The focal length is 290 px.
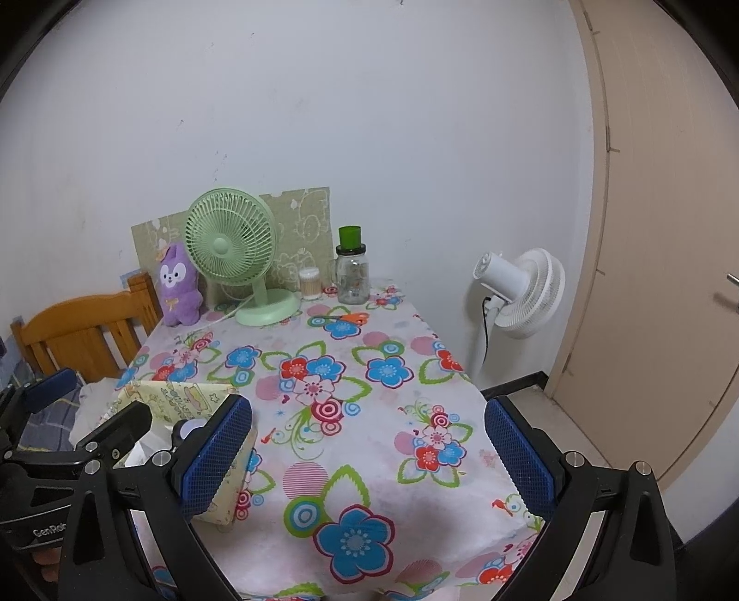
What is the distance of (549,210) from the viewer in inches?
33.37

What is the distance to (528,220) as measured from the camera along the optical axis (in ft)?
2.798

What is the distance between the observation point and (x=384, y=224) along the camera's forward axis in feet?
2.535

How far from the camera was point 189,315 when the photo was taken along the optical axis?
642mm

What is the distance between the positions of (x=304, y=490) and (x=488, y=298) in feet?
2.392

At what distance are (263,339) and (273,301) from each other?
0.471 ft

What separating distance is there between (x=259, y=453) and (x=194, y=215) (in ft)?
1.509

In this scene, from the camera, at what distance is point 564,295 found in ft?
3.427

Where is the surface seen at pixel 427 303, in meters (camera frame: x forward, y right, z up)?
(0.925, 0.200, 0.045)

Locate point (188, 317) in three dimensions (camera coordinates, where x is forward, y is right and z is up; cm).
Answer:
(64.5, -46.9, -0.3)

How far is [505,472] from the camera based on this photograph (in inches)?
11.34

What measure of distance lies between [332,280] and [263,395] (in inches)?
17.70

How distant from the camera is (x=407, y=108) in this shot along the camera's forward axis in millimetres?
615

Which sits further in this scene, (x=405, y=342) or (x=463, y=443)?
(x=405, y=342)

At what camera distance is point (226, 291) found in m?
0.748

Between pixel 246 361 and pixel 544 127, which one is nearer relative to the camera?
pixel 246 361

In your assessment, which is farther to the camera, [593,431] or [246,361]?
[593,431]
